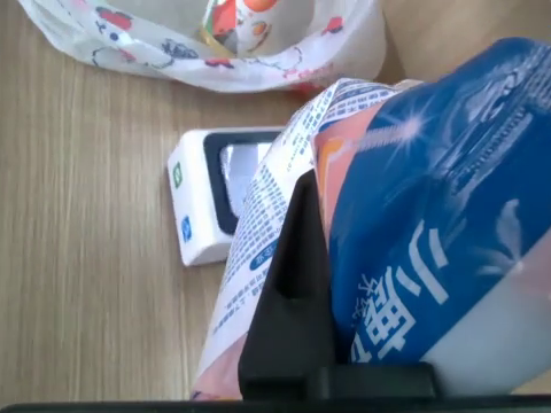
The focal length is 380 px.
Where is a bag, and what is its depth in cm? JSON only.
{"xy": [300, 40], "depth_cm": 40.0}
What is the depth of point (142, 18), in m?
0.362
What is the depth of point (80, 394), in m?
0.233
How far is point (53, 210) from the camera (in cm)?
26.5
